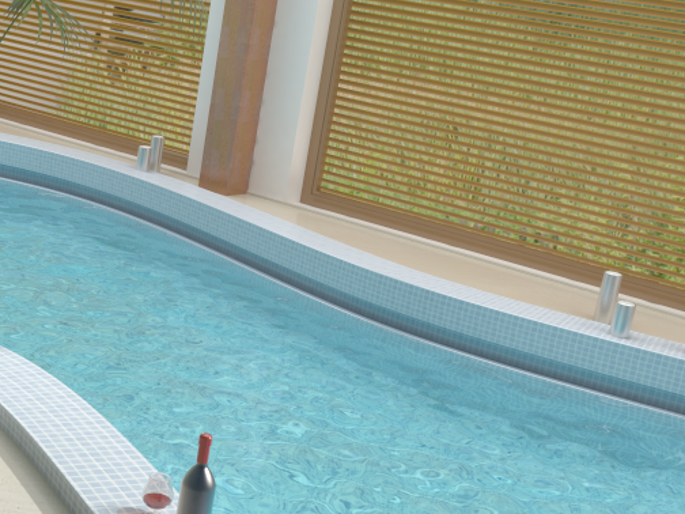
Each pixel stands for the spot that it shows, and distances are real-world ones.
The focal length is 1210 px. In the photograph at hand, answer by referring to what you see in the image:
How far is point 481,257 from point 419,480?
3778 millimetres

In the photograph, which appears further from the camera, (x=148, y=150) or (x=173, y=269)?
(x=148, y=150)

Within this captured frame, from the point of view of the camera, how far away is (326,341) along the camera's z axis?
7.23m

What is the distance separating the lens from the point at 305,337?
7230 millimetres

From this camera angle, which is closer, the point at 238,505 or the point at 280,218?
the point at 238,505

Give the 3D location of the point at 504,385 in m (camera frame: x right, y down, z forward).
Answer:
(0.92, 0.74, 7.02)

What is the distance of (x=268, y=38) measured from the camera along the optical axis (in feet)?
31.9

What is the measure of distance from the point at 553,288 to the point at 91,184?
3.85 metres

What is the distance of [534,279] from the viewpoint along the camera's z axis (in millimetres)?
8707

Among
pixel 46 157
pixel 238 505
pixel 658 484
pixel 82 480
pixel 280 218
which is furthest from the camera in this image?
pixel 46 157

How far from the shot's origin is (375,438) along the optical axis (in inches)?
229

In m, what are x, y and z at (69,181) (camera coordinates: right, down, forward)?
(-2.31, -0.64, 10.09)

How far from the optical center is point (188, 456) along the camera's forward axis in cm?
520

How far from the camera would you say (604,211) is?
1684cm

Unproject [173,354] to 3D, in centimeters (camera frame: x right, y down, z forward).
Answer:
(-92, 53, 650)

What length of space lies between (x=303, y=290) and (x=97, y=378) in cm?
261

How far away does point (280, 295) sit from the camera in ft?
26.5

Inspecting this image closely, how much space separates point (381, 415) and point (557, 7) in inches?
162

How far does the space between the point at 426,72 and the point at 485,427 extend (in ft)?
13.5

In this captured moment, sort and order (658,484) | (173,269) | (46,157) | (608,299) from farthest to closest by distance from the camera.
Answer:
(46,157)
(173,269)
(608,299)
(658,484)

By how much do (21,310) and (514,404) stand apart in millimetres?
2813

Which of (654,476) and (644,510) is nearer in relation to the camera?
(644,510)

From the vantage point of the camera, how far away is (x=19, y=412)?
4.46 meters
